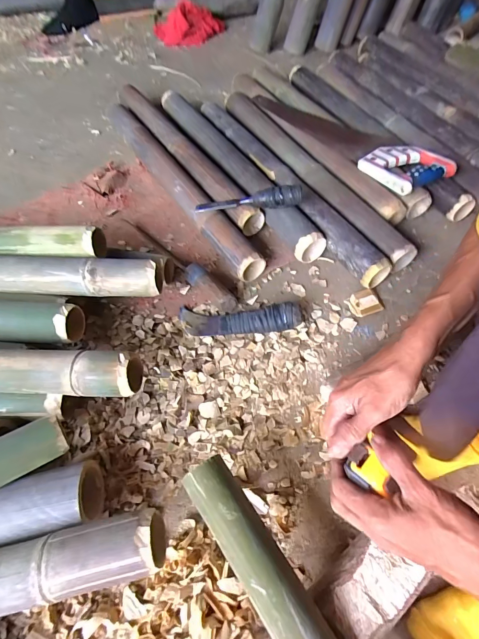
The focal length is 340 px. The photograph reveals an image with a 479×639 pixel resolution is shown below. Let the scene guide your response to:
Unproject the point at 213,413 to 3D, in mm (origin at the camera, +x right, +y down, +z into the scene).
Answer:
(-38, 139, 507)

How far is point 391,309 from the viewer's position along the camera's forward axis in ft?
1.93

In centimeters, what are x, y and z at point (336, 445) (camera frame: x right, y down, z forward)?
(8.7, 11.4, 31.0)

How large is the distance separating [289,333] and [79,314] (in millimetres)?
330

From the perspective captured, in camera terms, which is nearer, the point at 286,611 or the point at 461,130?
the point at 286,611

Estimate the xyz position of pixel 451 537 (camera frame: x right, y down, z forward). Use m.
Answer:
(0.146, 0.150, 0.236)

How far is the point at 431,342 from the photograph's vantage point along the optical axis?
0.984ft

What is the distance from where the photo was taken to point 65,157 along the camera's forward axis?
34.99 inches

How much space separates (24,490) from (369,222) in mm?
652

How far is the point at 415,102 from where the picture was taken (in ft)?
2.57

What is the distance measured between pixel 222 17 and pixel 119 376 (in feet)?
4.62

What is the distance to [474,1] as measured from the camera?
1.00m

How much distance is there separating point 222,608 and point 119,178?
2.651 feet

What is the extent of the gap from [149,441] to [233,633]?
0.23 metres

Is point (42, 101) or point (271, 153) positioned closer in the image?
point (271, 153)

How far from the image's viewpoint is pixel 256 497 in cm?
44.5

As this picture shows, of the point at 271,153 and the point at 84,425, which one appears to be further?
the point at 271,153

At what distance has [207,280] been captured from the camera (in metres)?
0.58

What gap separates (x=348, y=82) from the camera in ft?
2.85

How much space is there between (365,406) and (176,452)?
28.9 centimetres

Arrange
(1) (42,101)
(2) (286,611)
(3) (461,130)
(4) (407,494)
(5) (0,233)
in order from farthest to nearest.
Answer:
(1) (42,101)
(3) (461,130)
(5) (0,233)
(2) (286,611)
(4) (407,494)

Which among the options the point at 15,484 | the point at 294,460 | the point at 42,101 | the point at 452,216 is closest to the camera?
the point at 15,484

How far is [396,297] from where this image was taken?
0.60 meters
